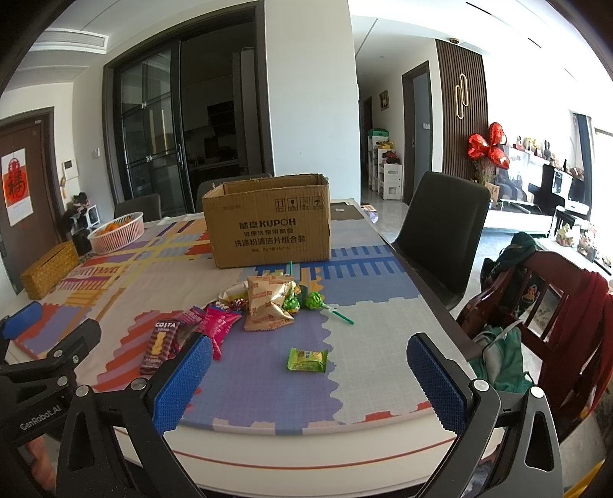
Input: Check: point (504,240) nearer than 4800 millimetres to camera?
Output: yes
Input: what depth is point (451,146) at
Output: 1998 millimetres
Input: Give the depth of point (209,400) relative to the camera.
Output: 204 millimetres
